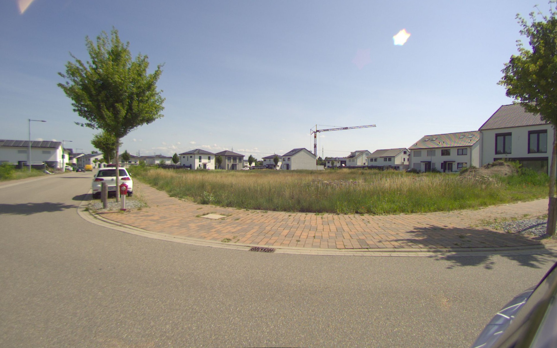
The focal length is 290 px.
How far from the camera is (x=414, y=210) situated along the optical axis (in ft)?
30.9

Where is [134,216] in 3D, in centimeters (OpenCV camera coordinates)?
(-436, 137, 893)

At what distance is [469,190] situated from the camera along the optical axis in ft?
40.5

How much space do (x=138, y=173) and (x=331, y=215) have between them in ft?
91.9

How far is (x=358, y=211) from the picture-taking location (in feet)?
30.9

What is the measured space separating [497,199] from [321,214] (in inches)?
316

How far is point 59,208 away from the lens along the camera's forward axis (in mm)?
10633

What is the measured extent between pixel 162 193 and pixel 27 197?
600cm

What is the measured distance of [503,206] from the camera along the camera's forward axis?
10.7 metres

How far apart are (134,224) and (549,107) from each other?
11280 millimetres

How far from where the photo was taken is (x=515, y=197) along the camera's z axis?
12529 millimetres

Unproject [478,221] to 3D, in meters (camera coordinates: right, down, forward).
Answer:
(5.53, 1.33, 7.82)

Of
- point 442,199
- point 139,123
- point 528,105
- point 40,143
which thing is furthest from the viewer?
point 40,143

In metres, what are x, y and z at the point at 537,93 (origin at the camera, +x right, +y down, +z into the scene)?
(6.56, -1.86, 7.19)

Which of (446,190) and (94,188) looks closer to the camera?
(446,190)

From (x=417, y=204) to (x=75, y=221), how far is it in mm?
10624

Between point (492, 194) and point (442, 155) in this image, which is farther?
point (442, 155)

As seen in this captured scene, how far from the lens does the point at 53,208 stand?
10.5 metres

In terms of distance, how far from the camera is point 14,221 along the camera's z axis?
8.13m

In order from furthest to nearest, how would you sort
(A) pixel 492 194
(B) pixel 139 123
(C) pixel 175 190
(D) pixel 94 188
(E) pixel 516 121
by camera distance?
(E) pixel 516 121
(C) pixel 175 190
(D) pixel 94 188
(A) pixel 492 194
(B) pixel 139 123

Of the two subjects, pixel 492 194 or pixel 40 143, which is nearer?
pixel 492 194

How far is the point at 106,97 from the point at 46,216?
4947 millimetres

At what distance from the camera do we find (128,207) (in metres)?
10.7
